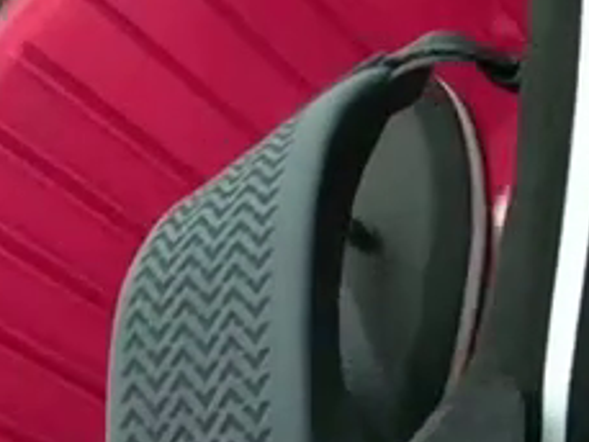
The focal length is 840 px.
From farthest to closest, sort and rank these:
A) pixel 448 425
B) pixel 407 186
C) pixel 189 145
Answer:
pixel 189 145 → pixel 407 186 → pixel 448 425

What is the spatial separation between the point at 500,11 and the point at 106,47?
0.538 ft

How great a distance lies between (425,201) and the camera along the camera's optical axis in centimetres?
24.4

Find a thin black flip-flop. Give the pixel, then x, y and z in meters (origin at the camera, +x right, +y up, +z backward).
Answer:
(585, 57), at (0.034, 0.019, -0.093)

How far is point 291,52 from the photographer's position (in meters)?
0.39

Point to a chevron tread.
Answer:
(232, 330)

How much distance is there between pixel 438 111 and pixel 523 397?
0.18 m

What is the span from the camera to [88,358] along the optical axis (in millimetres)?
379

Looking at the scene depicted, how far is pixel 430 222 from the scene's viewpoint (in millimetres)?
241

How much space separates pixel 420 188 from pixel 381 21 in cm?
16.7

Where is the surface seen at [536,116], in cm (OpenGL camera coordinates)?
(2.9, 1.3, -9.8)

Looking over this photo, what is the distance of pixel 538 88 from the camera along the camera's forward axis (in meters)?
0.10

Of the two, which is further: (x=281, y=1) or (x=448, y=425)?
(x=281, y=1)

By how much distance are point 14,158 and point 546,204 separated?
0.973 feet

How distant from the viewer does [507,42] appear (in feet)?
1.19

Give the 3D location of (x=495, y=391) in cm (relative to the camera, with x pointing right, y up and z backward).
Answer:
(2.1, -1.8, -8.6)

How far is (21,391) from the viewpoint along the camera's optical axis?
372mm

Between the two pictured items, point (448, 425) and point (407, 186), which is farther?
point (407, 186)

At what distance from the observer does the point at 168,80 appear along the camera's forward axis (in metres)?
0.37
